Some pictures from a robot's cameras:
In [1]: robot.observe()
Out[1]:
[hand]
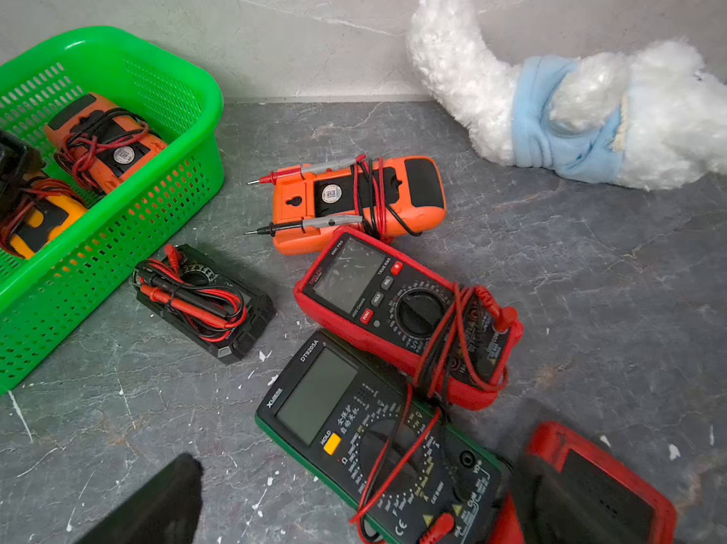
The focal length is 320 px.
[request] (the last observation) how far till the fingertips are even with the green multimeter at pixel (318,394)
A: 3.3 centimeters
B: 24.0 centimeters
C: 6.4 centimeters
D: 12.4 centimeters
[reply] D
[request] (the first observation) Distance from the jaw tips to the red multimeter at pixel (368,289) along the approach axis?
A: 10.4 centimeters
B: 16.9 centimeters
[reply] B
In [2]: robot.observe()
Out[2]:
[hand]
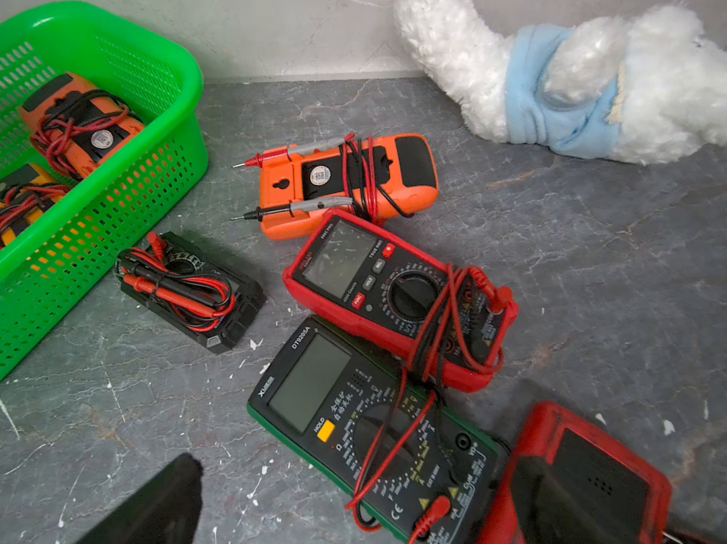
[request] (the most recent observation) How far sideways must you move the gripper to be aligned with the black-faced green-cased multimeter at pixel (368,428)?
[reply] right: 0.2 centimeters
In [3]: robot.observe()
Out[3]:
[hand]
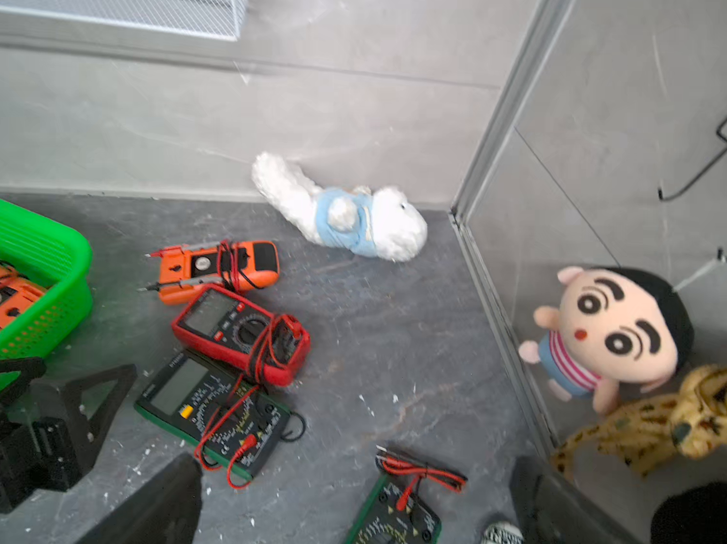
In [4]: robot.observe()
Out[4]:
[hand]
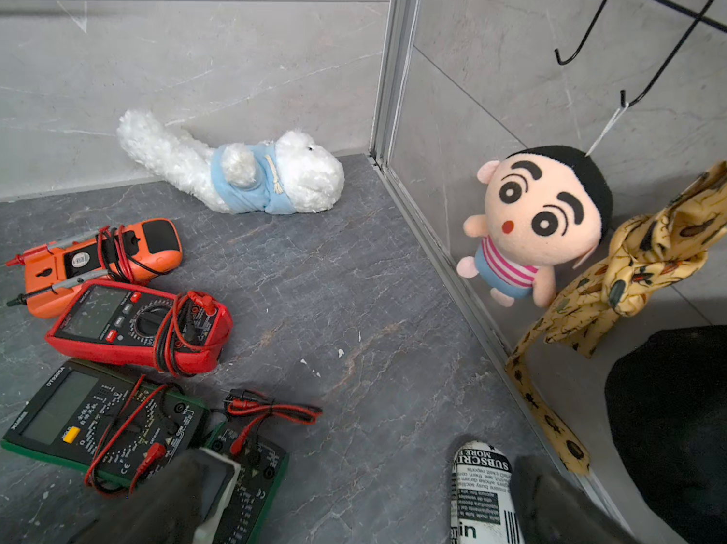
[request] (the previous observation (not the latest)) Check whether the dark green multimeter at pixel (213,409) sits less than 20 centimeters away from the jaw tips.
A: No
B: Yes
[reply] A
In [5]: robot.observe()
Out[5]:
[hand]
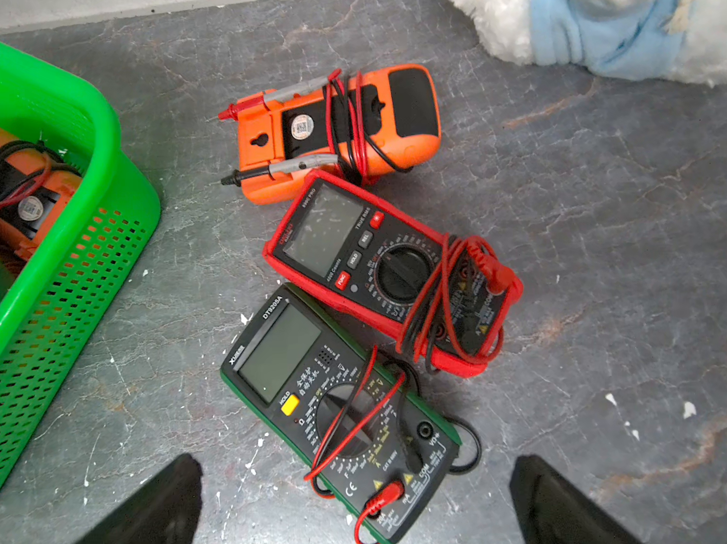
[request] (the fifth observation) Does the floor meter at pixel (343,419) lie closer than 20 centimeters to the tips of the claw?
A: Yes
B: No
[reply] A
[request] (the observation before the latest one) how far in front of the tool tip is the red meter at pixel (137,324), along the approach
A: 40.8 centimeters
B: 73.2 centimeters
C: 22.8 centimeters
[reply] C
